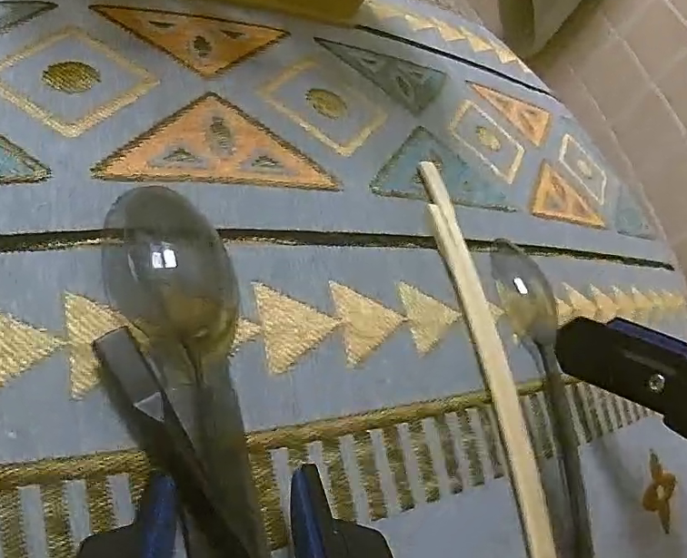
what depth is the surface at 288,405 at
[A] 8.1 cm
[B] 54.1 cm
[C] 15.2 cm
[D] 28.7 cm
C
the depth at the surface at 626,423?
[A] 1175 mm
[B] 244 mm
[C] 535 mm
B
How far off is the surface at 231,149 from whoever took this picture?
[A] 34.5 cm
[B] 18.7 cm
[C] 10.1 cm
B
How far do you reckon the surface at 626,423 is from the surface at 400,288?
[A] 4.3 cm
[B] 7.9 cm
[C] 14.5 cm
C
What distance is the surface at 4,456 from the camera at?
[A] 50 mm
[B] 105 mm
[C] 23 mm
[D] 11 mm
B
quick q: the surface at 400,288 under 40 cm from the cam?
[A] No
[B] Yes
B
